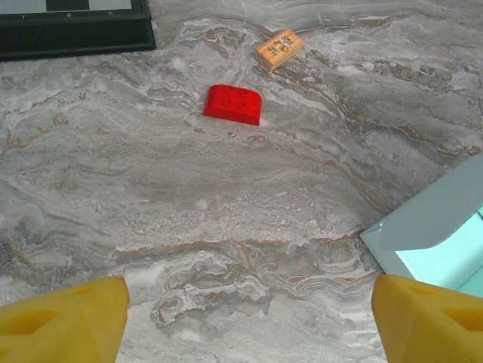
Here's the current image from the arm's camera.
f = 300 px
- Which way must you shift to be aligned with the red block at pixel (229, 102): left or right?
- left
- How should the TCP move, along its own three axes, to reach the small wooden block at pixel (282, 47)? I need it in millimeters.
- right 41 millimeters / up 65 millimeters / forward 330 millimeters
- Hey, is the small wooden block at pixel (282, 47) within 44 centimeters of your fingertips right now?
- yep
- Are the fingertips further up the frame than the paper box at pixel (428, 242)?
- nope
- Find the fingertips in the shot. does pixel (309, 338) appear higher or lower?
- lower
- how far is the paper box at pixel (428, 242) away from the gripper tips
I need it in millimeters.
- 165 millimeters
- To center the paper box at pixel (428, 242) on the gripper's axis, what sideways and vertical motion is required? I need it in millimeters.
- right 123 millimeters / down 52 millimeters
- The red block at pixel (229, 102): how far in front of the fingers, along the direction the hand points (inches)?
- 9.9 inches
